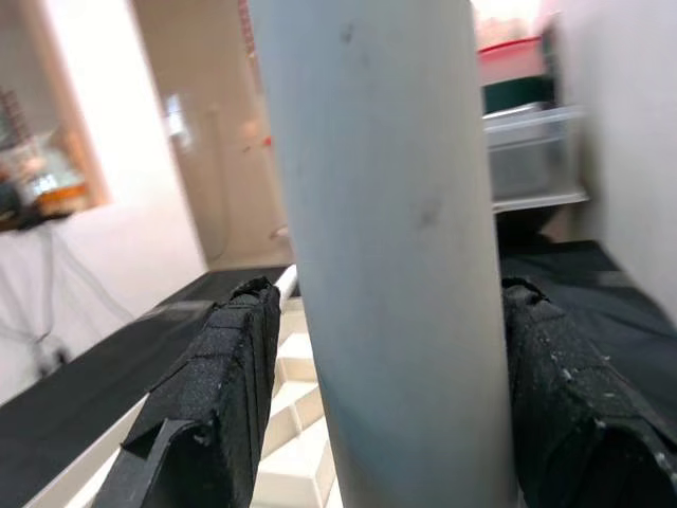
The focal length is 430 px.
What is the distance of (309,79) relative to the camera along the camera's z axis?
0.064m

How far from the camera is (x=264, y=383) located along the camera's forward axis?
88 millimetres

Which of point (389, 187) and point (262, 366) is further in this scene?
point (262, 366)

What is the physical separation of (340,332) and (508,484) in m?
0.040

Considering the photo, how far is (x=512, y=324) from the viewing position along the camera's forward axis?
0.081 meters

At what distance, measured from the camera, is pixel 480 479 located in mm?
72

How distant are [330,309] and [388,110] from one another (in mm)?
32

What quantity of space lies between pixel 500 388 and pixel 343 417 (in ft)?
0.089

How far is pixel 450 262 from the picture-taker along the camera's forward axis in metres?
0.065

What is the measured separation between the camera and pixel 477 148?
6.7 centimetres

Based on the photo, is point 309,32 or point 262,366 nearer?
point 309,32

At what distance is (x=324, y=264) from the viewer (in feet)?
0.230

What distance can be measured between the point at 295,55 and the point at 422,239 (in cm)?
3.4

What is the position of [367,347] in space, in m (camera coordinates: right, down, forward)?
(0.004, 0.015, 0.068)

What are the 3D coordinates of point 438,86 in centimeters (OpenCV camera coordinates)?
(1.4, -2.4, 6.3)

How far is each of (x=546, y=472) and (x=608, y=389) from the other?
18 mm

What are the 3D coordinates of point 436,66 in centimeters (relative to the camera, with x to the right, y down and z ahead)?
(1.4, -2.7, 6.2)

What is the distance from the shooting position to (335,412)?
75 millimetres

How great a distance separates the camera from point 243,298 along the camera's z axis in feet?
0.299
